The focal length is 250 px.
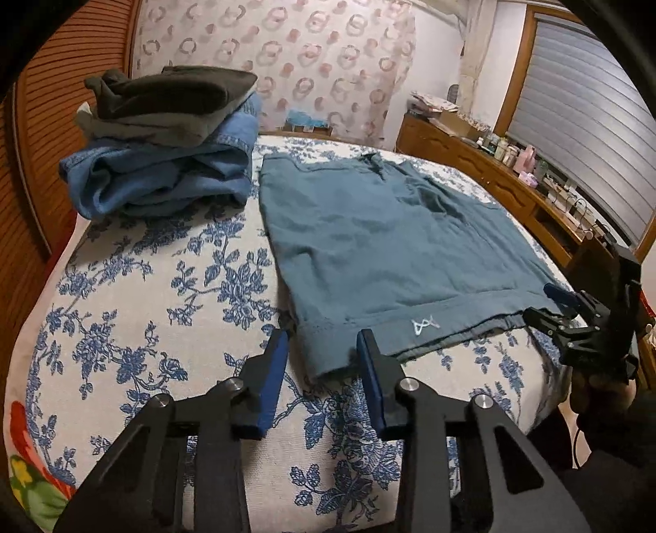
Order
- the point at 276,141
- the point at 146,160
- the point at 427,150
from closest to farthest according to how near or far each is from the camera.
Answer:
the point at 146,160 → the point at 276,141 → the point at 427,150

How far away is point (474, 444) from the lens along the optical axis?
0.052 metres

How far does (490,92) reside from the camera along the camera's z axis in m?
1.307

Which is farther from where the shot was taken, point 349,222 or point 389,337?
point 349,222

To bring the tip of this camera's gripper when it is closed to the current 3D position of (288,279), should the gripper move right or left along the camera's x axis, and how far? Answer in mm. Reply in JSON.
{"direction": "left", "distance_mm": 21}

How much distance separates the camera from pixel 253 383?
80mm

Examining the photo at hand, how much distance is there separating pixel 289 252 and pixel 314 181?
123 millimetres

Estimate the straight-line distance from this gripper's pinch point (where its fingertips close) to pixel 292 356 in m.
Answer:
0.019

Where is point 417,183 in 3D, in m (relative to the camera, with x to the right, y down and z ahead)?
(0.138, -0.136, 0.332)

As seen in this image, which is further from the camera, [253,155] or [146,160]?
[253,155]

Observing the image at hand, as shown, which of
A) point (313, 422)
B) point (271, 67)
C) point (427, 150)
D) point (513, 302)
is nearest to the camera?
point (313, 422)

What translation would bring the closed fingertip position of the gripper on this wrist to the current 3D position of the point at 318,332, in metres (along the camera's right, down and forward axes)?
(-0.001, -0.005, 0.003)

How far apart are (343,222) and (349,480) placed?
7.47 inches

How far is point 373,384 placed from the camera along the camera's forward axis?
0.270ft

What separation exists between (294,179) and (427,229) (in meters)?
0.147

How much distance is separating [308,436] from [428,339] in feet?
0.310

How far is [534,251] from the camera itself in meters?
0.311

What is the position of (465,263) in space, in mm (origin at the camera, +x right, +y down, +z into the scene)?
(142, -14, 225)

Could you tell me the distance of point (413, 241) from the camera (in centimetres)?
22.3

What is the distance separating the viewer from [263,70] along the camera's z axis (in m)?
1.376

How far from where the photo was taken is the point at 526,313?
189mm

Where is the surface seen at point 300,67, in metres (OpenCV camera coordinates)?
(-0.159, -1.565, 1.427)

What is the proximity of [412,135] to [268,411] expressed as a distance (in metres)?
2.310

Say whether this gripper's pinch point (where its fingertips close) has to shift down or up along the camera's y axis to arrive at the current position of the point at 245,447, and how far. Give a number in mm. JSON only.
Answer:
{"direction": "down", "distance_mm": 44}

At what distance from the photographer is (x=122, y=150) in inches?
4.93

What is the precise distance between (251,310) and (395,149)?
2399 millimetres
